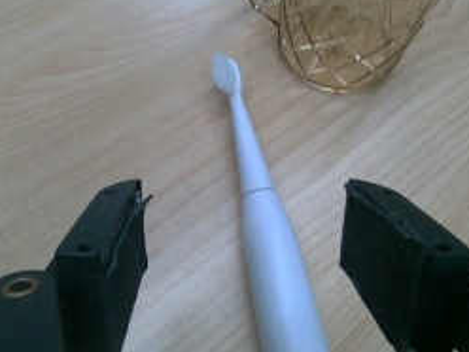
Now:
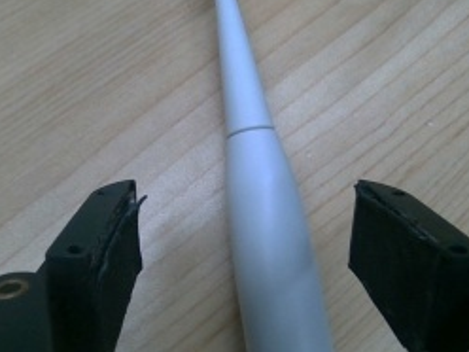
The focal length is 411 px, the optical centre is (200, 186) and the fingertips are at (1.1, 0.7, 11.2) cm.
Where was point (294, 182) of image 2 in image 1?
[292, 229]
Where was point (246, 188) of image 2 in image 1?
[258, 230]
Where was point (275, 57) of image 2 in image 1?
[272, 147]
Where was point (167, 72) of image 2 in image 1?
[196, 156]
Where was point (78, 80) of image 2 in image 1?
[131, 160]
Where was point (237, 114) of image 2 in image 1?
[249, 180]
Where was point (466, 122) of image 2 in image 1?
[411, 191]
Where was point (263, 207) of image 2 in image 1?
[271, 245]
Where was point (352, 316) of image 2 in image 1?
[342, 333]
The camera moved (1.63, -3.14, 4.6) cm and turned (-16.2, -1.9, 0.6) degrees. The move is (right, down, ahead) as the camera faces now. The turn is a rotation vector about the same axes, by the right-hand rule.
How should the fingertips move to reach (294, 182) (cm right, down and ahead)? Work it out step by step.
Same point in image 1: (292, 229)
Lens distortion: small
Corrected for the turn = (292, 229) rotated by (16.2, 1.9, -0.6) degrees = (307, 111)
Shift in y = 111 - 182 = -71 px
Pixels from centre = 111 - 186 = -75 px
Depth = (focal length · move down - pixels from centre · move ahead) / shift = (411 · (-3.14) - (-75) · 4.6) / (-71) = (-1290.54 - (-345)) / (-71) = -945.54 / (-71) = 13.3 cm
Right of the camera = (x - centre x) · depth / focal length = (294 - 200) · 13.3 / 411 = 3.0 cm
Down from the camera = (y - centre y) · depth / focal length = (182 - 186) · 13.3 / 411 = -0.1 cm
From the fingertips = (right, down, depth) - fingertips = (3.0, -0.1, 13.3) - (1.1, 0.7, 11.2) = (1.9, -0.8, 2.1) cm
Would closing now pinch that exact spot? no
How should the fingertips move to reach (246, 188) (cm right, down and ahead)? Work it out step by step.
Same point in image 1: (258, 230)
Lens distortion: small
Corrected for the turn = (258, 230) rotated by (16.2, 1.9, -0.6) degrees = (273, 112)
Shift in y = 112 - 188 = -76 px
Pixels from centre = 112 - 186 = -74 px
Depth = (focal length · move down - pixels from centre · move ahead) / shift = (411 · (-3.14) - (-74) · 4.6) / (-76) = (-1290.54 - (-340.4)) / (-76) = -950.14 / (-76) = 12.5 cm
Right of the camera = (x - centre x) · depth / focal length = (246 - 200) · 12.5 / 411 = 1.4 cm
Down from the camera = (y - centre y) · depth / focal length = (188 - 186) · 12.5 / 411 = 0.1 cm
From the fingertips = (right, down, depth) - fingertips = (1.4, 0.1, 12.5) - (1.1, 0.7, 11.2) = (0.3, -0.6, 1.3) cm
Would closing now pinch that exact spot? maybe
